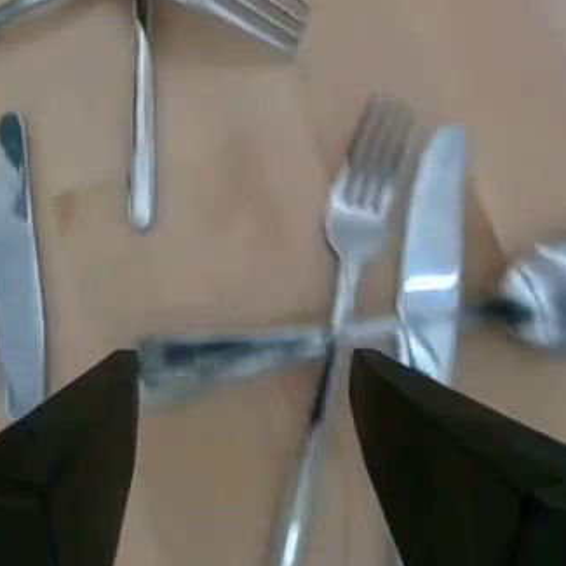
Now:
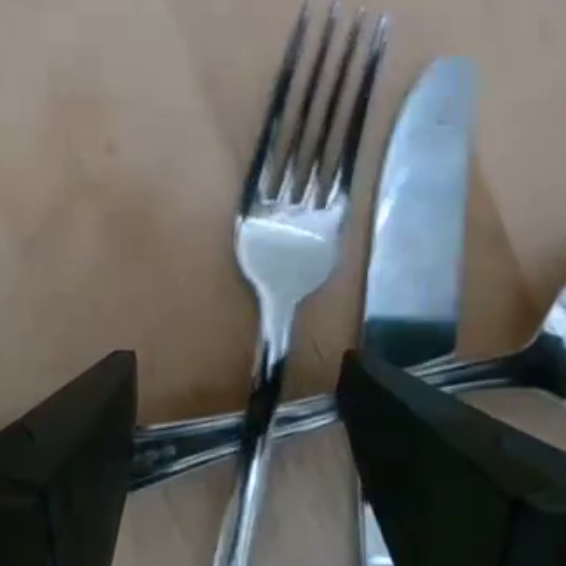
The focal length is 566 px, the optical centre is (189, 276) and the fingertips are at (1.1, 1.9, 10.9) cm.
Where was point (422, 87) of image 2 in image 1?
[434, 142]
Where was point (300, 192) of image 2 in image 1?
[362, 198]
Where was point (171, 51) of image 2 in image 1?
[294, 119]
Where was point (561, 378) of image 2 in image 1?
[519, 317]
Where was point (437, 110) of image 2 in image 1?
[444, 155]
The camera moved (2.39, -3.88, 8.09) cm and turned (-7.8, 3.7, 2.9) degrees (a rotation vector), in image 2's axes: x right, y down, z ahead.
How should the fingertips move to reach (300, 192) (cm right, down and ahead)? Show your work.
Match in image 1: (362, 198)
Lens distortion: small
With the camera's turn undone = (362, 198) rotated by (7.8, -3.7, -2.9) degrees = (321, 112)
Disparity in y = 112 − 192 = -80 px
Pixels from centre = 112 − 276 = -164 px
Depth = (focal length × move down − pixels from centre × move ahead) / disparity = (566 × (-3.88) − (-164) × 8.09) / (-80) = (-2196.08 − (-1326.76)) / (-80) = -869.32 / (-80) = 10.9 cm
Right of the camera = (x − centre x) × depth / focal length = (300 − 189) × 10.9 / 566 = 2.1 cm
Down from the camera = (y − centre y) × depth / focal length = (192 − 276) × 10.9 / 566 = -1.6 cm
Offset = (right, down, depth) − fingertips = (2.1, -1.6, 10.9) − (1.1, 1.9, 10.9) = (1.0, -3.5, 0.0) cm
Between the fingers? no
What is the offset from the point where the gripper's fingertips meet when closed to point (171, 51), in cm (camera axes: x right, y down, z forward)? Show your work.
Match in image 1: (294, 119)
Lens distortion: small
With the camera's turn undone = (294, 119) rotated by (7.8, -3.7, -2.9) degrees = (250, 30)
Disparity in x = 250 − 171 = 79 px
Pixels from centre = 250 − 189 = 61 px
Depth = (focal length × move right − pixels from centre × move ahead) / disparity = (566 × 2.39 − 61 × 8.09) / 79 = (1352.74 − 493.49) / 79 = 859.25 / 79 = 10.9 cm
Right of the camera = (x − centre x) × depth / focal length = (171 − 189) × 10.9 / 566 = -0.3 cm
Down from the camera = (y − centre y) × depth / focal length = (51 − 276) × 10.9 / 566 = -4.3 cm
Offset = (right, down, depth) − fingertips = (-0.3, -4.3, 10.9) − (1.1, 1.9, 10.9) = (-1.4, -6.2, 0.0) cm
Between the fingers? no
